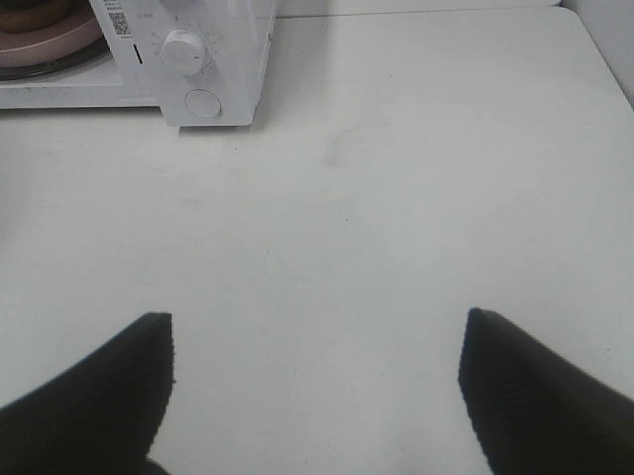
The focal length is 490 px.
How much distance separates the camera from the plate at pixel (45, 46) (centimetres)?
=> Around 52.9cm
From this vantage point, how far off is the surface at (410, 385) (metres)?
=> Around 0.360m
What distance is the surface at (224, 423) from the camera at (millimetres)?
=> Around 351mm
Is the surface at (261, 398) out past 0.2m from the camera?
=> Yes
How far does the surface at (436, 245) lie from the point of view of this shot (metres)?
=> Around 0.436m
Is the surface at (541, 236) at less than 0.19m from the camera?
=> No
